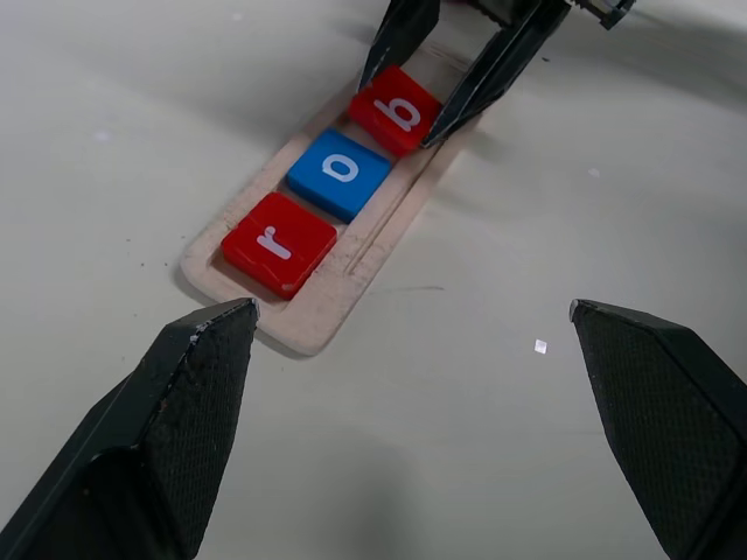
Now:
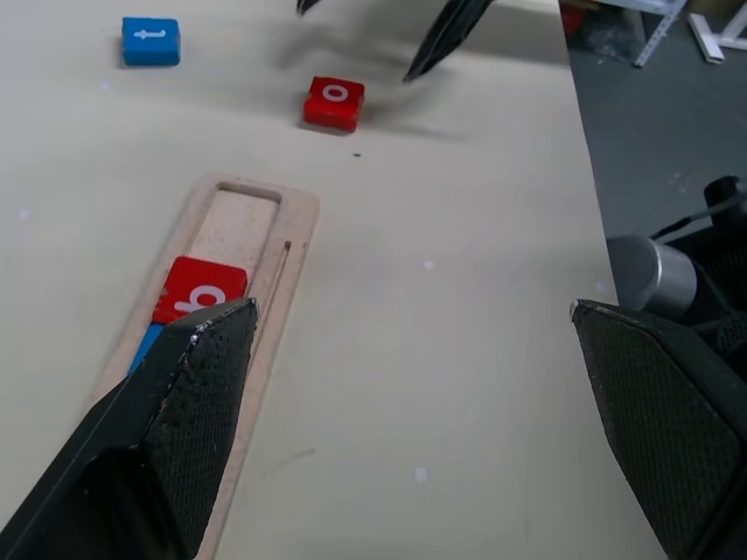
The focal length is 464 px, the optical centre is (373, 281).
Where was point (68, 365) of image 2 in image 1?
[247, 140]
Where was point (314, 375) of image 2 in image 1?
[461, 225]
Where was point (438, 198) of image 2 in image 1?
[619, 120]
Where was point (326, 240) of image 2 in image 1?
[500, 119]
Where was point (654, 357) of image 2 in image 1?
on the gripper
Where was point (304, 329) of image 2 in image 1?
[461, 185]
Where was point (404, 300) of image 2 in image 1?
[563, 194]
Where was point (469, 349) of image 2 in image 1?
[617, 258]
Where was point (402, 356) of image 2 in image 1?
[549, 240]
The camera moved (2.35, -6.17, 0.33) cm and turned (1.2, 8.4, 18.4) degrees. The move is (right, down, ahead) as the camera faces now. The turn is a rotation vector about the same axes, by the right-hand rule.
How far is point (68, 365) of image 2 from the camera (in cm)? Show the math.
Match in image 1: (247, 140)
Lens distortion: small
Without the rotation = (247, 140) rotated by (-1.2, -8.4, -18.4) degrees = (133, 203)
Shift in y = 203 − 365 = -162 px
Pixels from centre = 203 − 281 = -78 px
Depth = (focal length × move down − pixels from centre × move ahead) / shift = (464 × (-6.17) − (-78) × 0.33) / (-162) = (-2862.88 − (-25.74)) / (-162) = -2837.14 / (-162) = 17.5 cm
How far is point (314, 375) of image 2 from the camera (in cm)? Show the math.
Match in image 1: (461, 225)
Lens distortion: small
Without the rotation = (461, 225) rotated by (-1.2, -8.4, -18.4) degrees = (373, 222)
Shift in y = 222 − 375 = -153 px
Pixels from centre = 222 − 281 = -59 px
Depth = (focal length × move down − pixels from centre × move ahead) / shift = (464 × (-6.17) − (-59) × 0.33) / (-153) = (-2862.88 − (-19.47)) / (-153) = -2843.41 / (-153) = 18.6 cm
